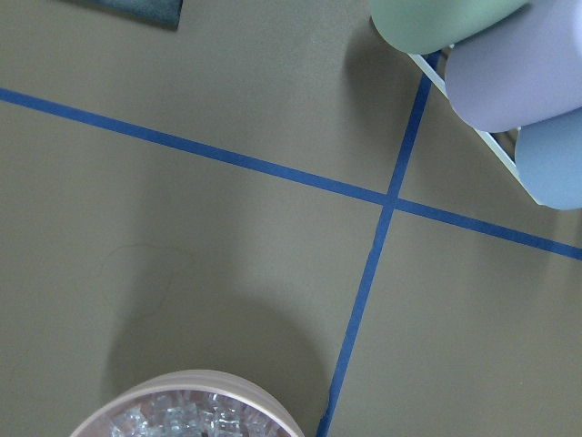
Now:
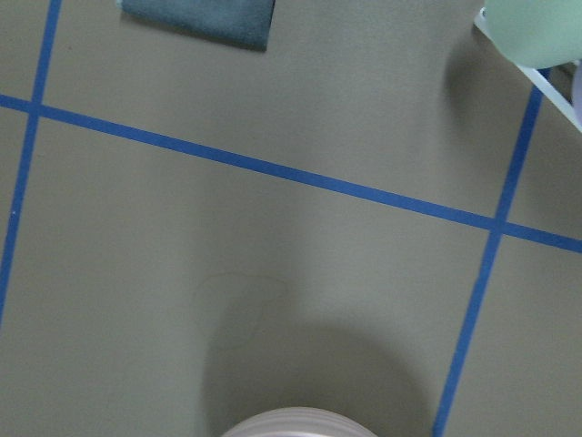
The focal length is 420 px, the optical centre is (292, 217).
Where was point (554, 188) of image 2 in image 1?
[439, 169]
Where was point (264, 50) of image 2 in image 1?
[175, 29]
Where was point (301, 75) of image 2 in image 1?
[211, 54]
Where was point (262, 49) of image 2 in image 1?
[173, 28]
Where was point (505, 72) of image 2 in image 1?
[397, 61]
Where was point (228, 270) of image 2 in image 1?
[138, 241]
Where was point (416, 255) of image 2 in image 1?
[316, 228]
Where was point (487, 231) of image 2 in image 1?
[381, 206]
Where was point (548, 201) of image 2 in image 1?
[435, 180]
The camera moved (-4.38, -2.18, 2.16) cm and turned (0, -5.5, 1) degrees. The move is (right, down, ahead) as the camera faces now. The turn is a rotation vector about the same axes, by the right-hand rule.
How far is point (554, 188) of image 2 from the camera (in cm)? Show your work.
Match in image 1: (439, 169)
Lens distortion: small
With the camera's turn undone = (439, 169) rotated by (0, 5.5, -1) degrees = (485, 164)
Parallax in x = 485 − 554 = -69 px
Pixels from centre = 485 − 292 = 193 px
Depth = (focal length × move right − pixels from centre × move ahead) / parallax = (420 × (-4.38) − 193 × 2.16) / (-69) = (-1839.6 − 416.88) / (-69) = -2256.48 / (-69) = 32.7 cm
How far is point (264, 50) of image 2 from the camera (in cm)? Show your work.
Match in image 1: (175, 29)
Lens distortion: small
With the camera's turn undone = (175, 29) rotated by (0, 5.5, -1) degrees = (214, 35)
Parallax in x = 214 − 264 = -50 px
Pixels from centre = 214 − 292 = -78 px
Depth = (focal length × move right − pixels from centre × move ahead) / parallax = (420 × (-4.38) − (-78) × 2.16) / (-50) = (-1839.6 − (-168.48)) / (-50) = -1671.12 / (-50) = 33.4 cm
